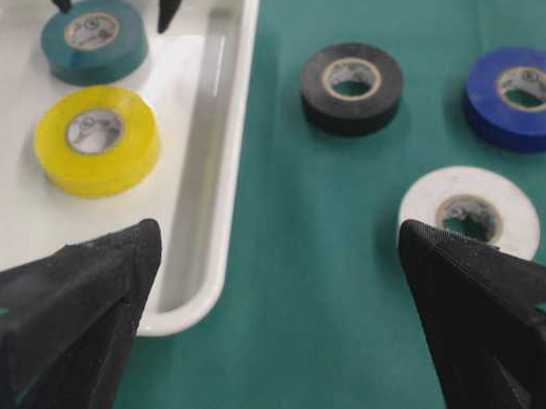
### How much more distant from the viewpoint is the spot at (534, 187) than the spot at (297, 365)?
~5.3 centimetres

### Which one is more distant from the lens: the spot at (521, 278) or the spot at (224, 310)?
The spot at (224, 310)

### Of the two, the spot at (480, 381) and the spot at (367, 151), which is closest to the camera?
The spot at (480, 381)

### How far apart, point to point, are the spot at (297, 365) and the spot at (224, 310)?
~5.1 centimetres

